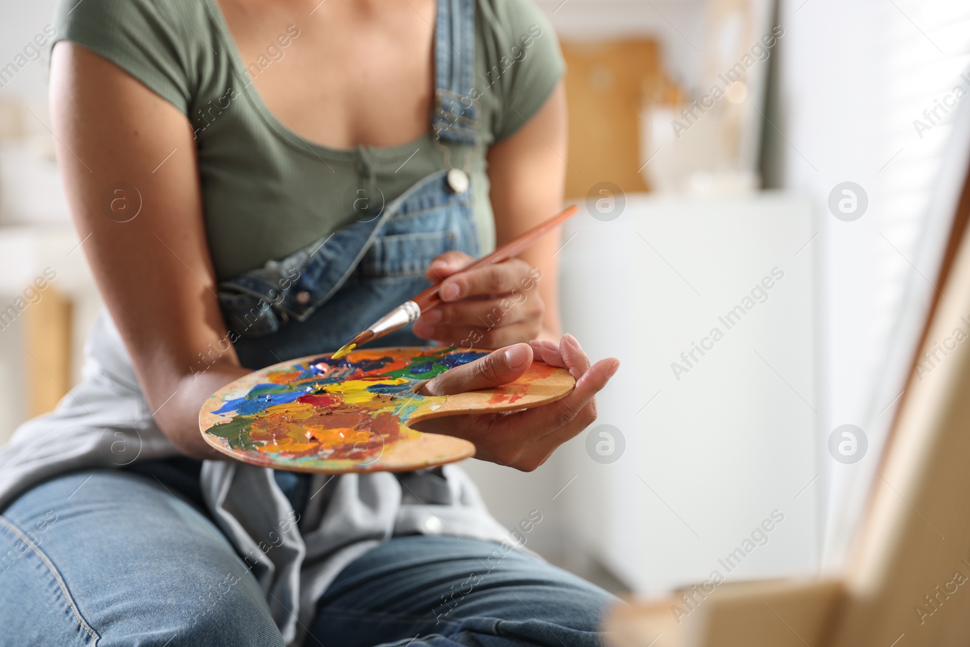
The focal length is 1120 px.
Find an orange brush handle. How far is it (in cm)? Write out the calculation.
Pixel: (499, 255)
Endpoints: (417, 304), (578, 208)
Apparent size = √((578 - 417)² + (304 - 208)²) = 187 px
Physical size ≈ 15.2 cm
Depth = focal length · physical size / apparent size = 1120 · 15.2 / 187 = 91.0 cm
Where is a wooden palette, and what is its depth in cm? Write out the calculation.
Pixel: (359, 412)
Endpoints: (199, 426), (575, 385)
Apparent size = √((575 - 199)² + (426 - 385)²) = 378 px
Physical size ≈ 24.6 cm
Depth = focal length · physical size / apparent size = 1120 · 24.6 / 378 = 72.9 cm
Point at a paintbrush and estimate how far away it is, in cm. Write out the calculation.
Pixel: (436, 298)
Endpoints: (333, 356), (577, 208)
Apparent size = √((577 - 333)² + (356 - 208)²) = 285 px
Physical size ≈ 22.1 cm
Depth = focal length · physical size / apparent size = 1120 · 22.1 / 285 = 86.8 cm
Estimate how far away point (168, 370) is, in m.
0.941
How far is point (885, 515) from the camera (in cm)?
57.3
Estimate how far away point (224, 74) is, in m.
0.994
